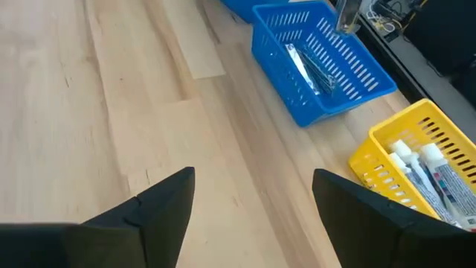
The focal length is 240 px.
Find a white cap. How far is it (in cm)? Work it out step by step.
Pixel: (399, 147)
Opposite edges: (394, 143), (407, 156)
Size in the image = sqrt((407 - 394)^2 + (156 - 143)^2) = 18 px
Real size: about 2.0 cm
Depth = focal length * real size / size in the image = 240 * 2.0 / 18 = 26.7 cm
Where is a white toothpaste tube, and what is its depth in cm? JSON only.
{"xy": [458, 196], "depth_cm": 24.3}
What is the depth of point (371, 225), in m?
0.067
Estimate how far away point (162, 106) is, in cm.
25.1
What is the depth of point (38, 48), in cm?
24.9
